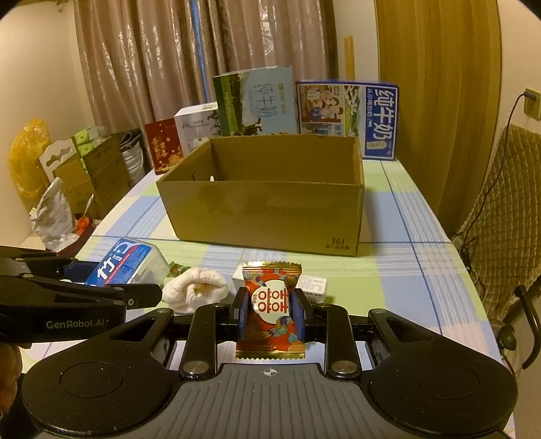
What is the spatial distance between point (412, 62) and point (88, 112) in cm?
217.1

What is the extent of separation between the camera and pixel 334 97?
58.3 cm

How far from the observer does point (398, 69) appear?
563 millimetres

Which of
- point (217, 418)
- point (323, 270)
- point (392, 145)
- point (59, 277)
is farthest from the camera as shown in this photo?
point (392, 145)

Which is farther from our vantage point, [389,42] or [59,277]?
[389,42]

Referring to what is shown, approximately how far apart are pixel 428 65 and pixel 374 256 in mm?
652

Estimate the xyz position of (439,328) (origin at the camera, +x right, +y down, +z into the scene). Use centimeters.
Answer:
(22.5, 12.6, 26.3)

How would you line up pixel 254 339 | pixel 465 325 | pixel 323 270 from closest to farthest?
1. pixel 254 339
2. pixel 465 325
3. pixel 323 270

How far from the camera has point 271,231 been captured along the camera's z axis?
39.9 cm

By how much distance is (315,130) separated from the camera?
0.66 m

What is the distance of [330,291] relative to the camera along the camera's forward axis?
34.6 cm

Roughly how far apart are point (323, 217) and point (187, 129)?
0.51 m

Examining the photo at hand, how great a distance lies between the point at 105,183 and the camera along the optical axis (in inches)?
45.47

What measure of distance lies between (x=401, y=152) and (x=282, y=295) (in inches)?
31.33

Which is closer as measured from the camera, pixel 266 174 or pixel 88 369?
pixel 88 369

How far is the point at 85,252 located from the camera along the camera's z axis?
1.559 feet

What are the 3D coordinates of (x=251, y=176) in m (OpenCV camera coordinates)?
(-0.044, -0.135, 0.589)

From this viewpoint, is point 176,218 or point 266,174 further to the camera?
point 266,174

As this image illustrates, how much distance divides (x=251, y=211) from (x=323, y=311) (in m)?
0.30

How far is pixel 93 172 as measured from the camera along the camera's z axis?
103.8 centimetres

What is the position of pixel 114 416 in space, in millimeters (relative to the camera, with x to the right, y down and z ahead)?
(-32, 37, 34)

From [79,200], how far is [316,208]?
4.247ft

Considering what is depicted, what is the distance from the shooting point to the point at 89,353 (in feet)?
0.17
